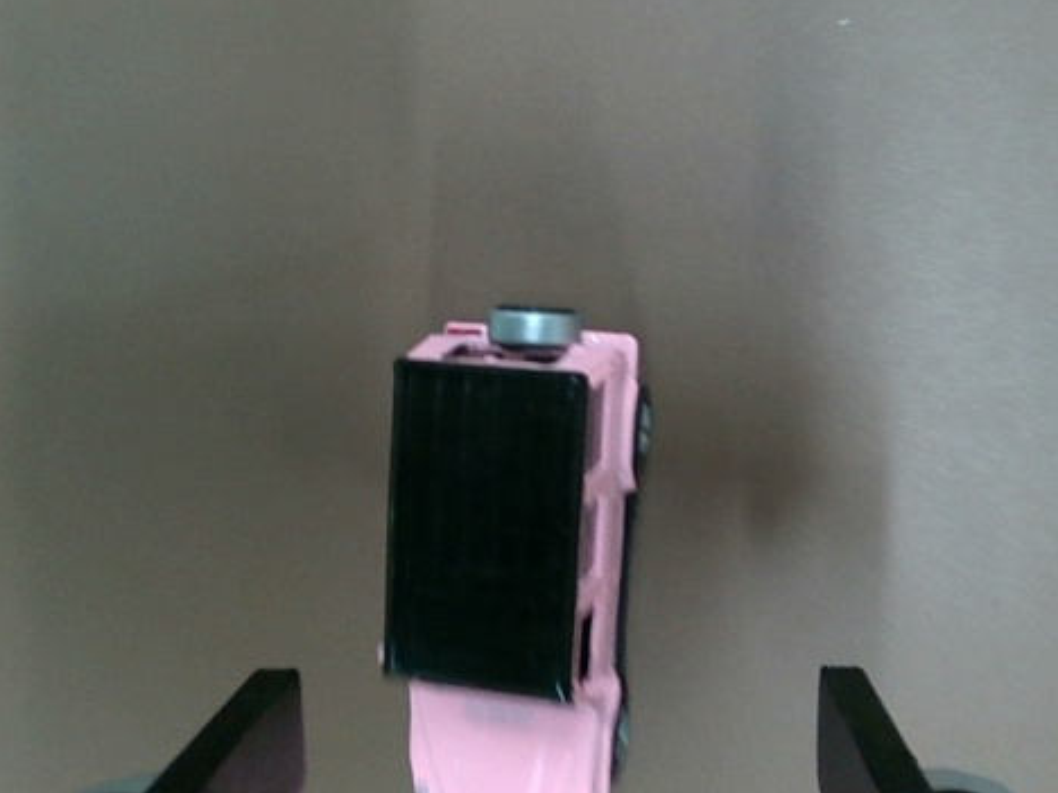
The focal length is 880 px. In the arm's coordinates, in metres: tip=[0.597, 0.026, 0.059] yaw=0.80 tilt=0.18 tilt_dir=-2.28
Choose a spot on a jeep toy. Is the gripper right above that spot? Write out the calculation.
Jeep toy: at (509, 559)
Going straight down, the gripper lands at: (590, 630)
Offset right in the picture ~ -0.015 m
Offset up in the picture ~ 0.018 m
Picture right, in the arm's axes = (cos(yaw), sin(yaw)) = (cos(0.80), sin(0.80)) = (0.697, 0.717)
Picture up, in the arm's axes = (-sin(yaw), cos(yaw)) = (-0.717, 0.697)
Move = offset right * picture right + offset up * picture up = -0.015 * (0.697, 0.717) + 0.018 * (-0.717, 0.697) = (-0.023, 0.002) m
Target = tip + move = (0.597, 0.026) + (-0.023, 0.002) = (0.574, 0.028) m
Length of the move = sqrt((-0.023)**2 + 0.002**2) = 0.023 m
Lined up (within 0.02 m)? 0.023 >= 0.02, so no
